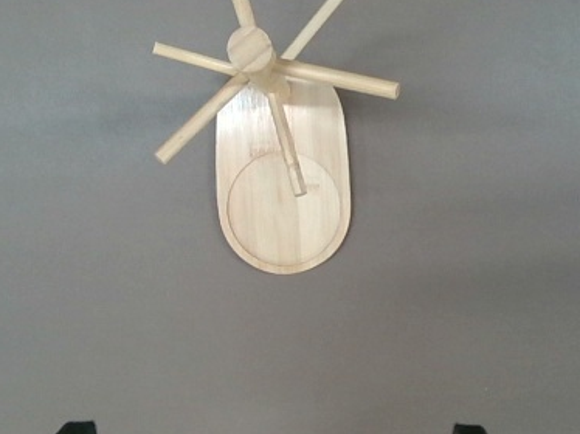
Range to the spot at <39, 385>?

67 cm

what is distance between the spot at <222, 281> and the spot at <169, 428>

18 cm

What's the depth to the spot at <169, 428>?

67 cm

